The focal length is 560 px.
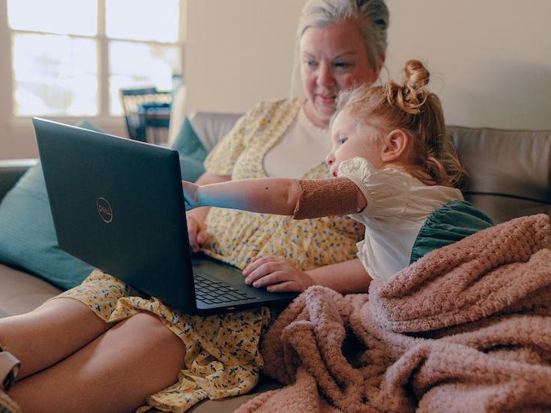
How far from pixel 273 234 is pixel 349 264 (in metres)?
0.17

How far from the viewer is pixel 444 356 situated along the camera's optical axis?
2.44 ft

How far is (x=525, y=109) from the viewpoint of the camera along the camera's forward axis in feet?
4.66

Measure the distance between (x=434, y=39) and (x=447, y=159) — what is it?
590 millimetres

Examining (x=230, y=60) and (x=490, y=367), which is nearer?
(x=490, y=367)

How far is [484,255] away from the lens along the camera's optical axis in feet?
2.64

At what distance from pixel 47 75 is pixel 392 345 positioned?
179 inches

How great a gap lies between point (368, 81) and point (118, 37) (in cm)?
429

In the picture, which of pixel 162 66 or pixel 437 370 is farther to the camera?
pixel 162 66

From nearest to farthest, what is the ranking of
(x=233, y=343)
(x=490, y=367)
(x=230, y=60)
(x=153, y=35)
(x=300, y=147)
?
(x=490, y=367), (x=233, y=343), (x=300, y=147), (x=230, y=60), (x=153, y=35)

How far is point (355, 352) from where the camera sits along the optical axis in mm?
981

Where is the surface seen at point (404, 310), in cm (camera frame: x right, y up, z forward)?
(19, -15, 84)

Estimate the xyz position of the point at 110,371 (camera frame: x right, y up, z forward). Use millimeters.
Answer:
(-258, -258, 848)

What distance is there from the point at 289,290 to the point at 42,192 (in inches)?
34.4

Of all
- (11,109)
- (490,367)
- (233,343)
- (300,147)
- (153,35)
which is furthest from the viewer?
(153,35)

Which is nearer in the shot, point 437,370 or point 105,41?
point 437,370

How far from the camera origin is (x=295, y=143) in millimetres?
1386

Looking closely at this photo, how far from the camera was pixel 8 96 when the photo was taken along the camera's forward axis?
4246 mm

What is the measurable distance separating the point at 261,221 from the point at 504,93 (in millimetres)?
708

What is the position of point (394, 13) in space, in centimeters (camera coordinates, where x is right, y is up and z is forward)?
(34, 56, 164)

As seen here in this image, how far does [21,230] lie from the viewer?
1454 mm

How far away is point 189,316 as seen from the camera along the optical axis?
0.93 m

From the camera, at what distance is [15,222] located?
1.48 m
